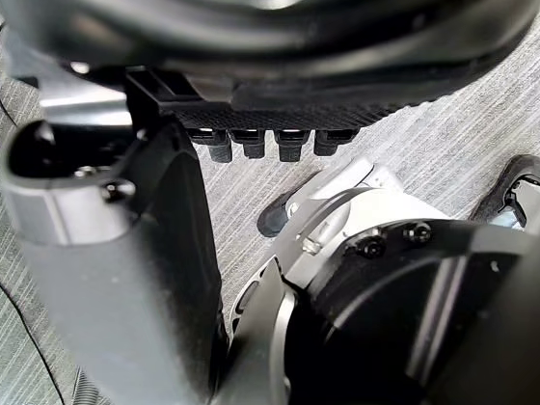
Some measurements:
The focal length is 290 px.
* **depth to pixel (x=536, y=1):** 49 mm
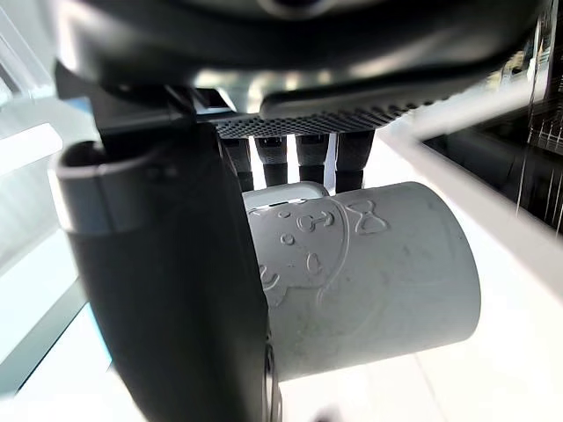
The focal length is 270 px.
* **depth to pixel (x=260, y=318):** 73 mm
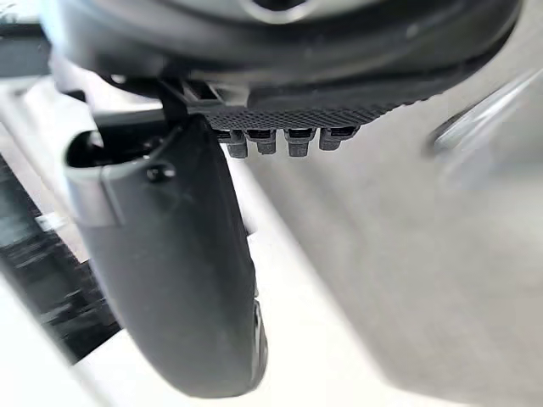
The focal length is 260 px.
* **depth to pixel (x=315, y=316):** 880 mm
